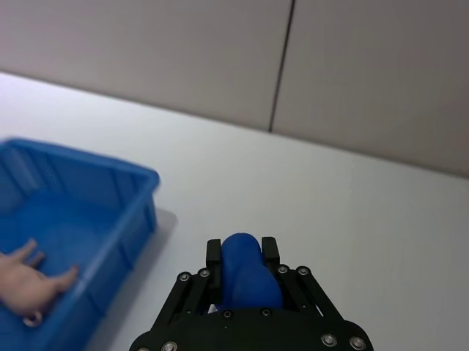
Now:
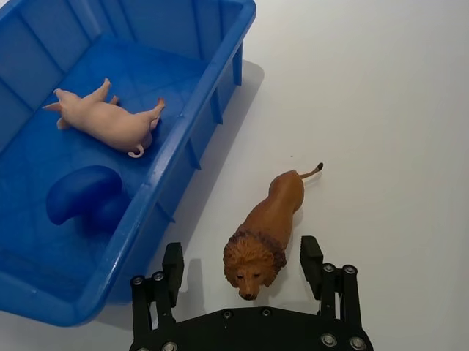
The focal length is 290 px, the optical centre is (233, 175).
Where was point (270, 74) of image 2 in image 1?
[182, 220]
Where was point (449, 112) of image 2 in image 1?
[327, 246]
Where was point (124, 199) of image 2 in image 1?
out of view
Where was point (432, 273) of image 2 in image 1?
out of view
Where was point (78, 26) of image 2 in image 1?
[13, 186]
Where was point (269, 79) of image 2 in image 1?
[181, 224]
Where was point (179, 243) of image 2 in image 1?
out of view
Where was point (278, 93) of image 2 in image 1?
[188, 237]
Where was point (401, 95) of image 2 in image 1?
[290, 233]
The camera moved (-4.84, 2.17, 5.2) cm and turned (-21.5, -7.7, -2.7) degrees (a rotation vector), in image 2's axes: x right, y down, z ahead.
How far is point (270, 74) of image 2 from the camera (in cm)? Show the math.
Match in image 1: (182, 220)
Lens distortion: small
Without the rotation = (182, 220) rotated by (21.5, 7.7, 2.7) degrees = (222, 108)
Parallax in x = 222 - 270 = -48 px
Pixels from centre = 222 - 233 = -11 px
Depth = (focal length · move right - pixels from centre · move ahead) / parallax = (290 · (-4.84) - (-11) · 5.2) / (-48) = (-1403.6 - (-57.2)) / (-48) = -1346.4 / (-48) = 28.1 cm
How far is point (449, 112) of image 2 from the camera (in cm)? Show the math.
Match in image 1: (327, 246)
Lens distortion: small
Without the rotation = (327, 246) rotated by (21.5, 7.7, 2.7) degrees = (369, 142)
Parallax in x = 369 - 449 = -80 px
Pixels from centre = 369 - 233 = 136 px
Depth = (focal length · move right - pixels from centre · move ahead) / parallax = (290 · (-4.84) - 136 · 5.2) / (-80) = (-1403.6 - 707.2) / (-80) = -2110.8 / (-80) = 26.4 cm
